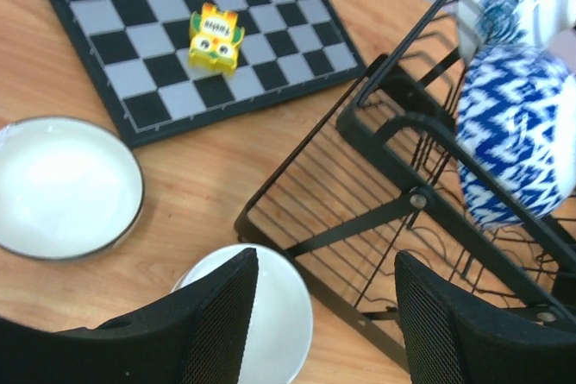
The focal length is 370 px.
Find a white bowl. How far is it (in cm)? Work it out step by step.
Location: (52, 185)
Edge pixels: (51, 116), (51, 259)
Span in pixels = 259 − 116 = 143 px
Real span ≈ 11.0 cm
Distance = focal length × real span ÷ span in pixels = 370 × 11.0 ÷ 143 = 28.5 cm
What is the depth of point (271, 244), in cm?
37.4
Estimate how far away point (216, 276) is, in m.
0.110
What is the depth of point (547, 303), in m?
0.231
